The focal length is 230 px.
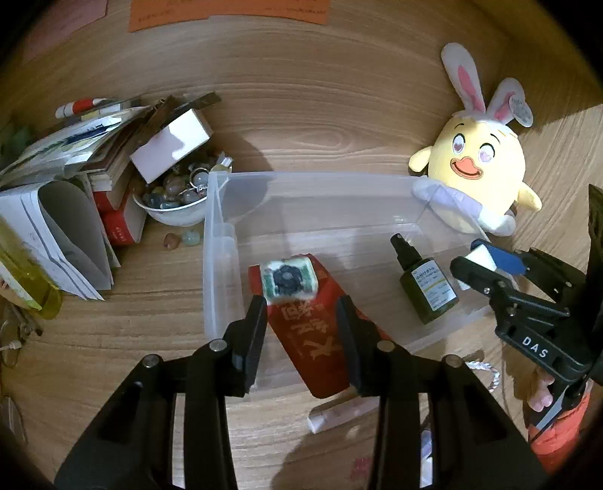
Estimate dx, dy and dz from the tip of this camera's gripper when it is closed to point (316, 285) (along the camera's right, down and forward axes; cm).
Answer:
(1.0, -0.9, 1.4)

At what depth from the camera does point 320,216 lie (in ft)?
0.777

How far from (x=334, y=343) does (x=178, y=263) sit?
0.167 m

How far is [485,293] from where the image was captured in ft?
0.402

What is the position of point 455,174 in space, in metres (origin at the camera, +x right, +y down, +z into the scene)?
(0.200, -0.090, 0.244)

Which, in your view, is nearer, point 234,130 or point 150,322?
point 150,322

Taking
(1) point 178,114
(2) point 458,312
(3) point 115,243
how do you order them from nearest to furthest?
(1) point 178,114 < (3) point 115,243 < (2) point 458,312

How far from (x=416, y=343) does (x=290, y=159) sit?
0.259 metres

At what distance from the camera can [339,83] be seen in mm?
223

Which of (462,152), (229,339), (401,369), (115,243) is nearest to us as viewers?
(401,369)

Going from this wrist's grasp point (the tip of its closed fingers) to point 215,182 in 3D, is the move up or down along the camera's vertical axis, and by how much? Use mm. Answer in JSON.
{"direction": "up", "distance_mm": 82}

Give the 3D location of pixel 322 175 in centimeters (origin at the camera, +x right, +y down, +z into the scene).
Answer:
(1.8, -6.0, 19.5)

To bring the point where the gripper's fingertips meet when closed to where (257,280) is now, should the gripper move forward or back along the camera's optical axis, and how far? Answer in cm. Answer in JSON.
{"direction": "forward", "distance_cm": 3.3}

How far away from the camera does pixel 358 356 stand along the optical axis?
0.241 ft

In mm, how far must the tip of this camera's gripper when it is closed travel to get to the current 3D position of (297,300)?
12

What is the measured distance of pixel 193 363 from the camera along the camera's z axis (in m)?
0.064

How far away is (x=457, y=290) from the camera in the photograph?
0.200 metres

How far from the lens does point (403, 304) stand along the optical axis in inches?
8.19

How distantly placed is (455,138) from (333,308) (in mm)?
280

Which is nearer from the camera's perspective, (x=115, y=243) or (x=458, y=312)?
(x=115, y=243)

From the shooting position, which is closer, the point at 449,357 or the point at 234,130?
the point at 449,357

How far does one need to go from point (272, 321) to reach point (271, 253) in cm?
10.4

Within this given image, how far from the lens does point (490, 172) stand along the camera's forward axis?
0.207m

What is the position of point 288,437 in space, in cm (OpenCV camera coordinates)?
(-1.0, 13.8, 12.3)

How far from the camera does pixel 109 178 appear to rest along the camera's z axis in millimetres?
134

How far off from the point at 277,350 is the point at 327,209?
14.2 centimetres

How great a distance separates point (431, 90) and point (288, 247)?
0.989ft
